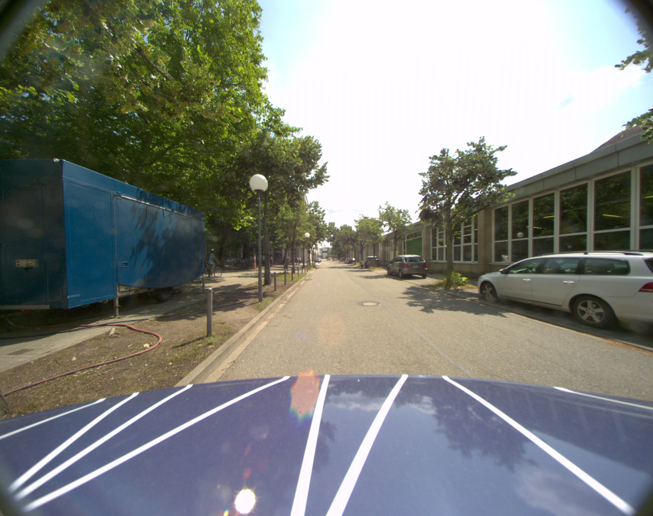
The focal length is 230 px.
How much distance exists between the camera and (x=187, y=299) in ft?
26.0

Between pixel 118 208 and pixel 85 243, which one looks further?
pixel 118 208

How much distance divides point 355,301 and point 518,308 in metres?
4.76

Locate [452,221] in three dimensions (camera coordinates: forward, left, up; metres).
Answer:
(11.12, -6.02, 1.89)

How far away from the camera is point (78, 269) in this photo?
4182 mm

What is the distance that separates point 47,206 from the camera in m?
3.83

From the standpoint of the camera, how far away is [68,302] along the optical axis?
13.1ft

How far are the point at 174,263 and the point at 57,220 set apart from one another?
3.05 metres

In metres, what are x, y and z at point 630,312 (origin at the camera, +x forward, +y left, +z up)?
(3.91, -5.17, -0.87)

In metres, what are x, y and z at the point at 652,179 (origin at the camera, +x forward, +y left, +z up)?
(11.39, -16.15, 4.02)

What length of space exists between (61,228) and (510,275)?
33.3 feet

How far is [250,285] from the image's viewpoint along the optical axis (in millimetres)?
11943

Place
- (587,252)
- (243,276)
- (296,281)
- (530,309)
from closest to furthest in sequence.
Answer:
(530,309) < (587,252) < (296,281) < (243,276)

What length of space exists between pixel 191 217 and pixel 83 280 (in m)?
3.89

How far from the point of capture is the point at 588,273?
4.68 meters

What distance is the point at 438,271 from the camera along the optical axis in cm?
1894

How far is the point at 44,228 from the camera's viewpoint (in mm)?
3831

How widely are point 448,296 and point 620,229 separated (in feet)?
65.6

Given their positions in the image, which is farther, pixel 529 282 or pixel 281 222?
pixel 281 222

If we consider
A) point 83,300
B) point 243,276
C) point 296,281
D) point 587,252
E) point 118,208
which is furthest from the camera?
point 243,276

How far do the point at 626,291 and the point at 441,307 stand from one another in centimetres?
408

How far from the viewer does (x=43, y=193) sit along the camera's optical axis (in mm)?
3817

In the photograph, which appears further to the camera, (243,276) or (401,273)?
(243,276)
